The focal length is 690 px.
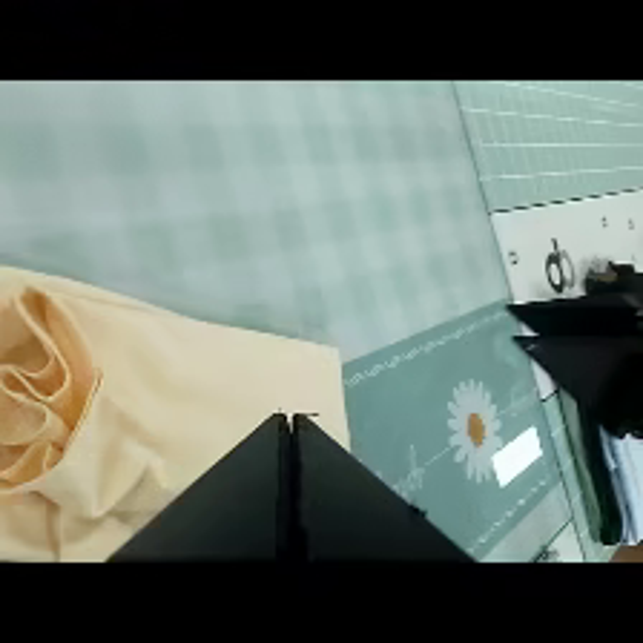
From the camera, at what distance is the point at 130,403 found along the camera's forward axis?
48.1 centimetres

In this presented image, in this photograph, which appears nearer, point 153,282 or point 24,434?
point 24,434

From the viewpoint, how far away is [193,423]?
0.517m

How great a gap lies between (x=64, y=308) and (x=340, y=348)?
0.919 ft

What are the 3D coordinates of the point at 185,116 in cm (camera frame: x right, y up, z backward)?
(-9.3, 17.7, -56.3)

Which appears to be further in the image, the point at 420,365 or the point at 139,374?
the point at 420,365

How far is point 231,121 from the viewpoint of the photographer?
0.599 metres

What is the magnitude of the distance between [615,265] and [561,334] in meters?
0.365

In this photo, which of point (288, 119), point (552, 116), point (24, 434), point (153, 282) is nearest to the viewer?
point (24, 434)

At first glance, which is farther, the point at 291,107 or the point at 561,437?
the point at 561,437

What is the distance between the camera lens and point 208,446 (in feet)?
1.717

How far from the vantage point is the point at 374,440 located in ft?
2.186

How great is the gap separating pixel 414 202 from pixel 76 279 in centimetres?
44.5

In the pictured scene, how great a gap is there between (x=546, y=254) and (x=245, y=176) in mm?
593

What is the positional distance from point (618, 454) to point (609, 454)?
1.4 centimetres

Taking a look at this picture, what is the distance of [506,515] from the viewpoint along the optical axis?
0.820 m

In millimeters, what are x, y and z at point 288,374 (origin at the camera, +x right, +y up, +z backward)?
(-10, -36, -599)

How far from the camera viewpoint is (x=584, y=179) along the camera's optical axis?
1189mm

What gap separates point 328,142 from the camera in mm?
693

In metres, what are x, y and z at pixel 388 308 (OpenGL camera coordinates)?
(0.093, 0.025, -0.721)

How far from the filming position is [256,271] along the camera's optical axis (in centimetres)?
59.2

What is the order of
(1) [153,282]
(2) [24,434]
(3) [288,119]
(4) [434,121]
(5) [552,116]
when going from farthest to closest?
(5) [552,116] > (4) [434,121] > (3) [288,119] > (1) [153,282] > (2) [24,434]

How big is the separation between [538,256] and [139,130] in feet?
2.195
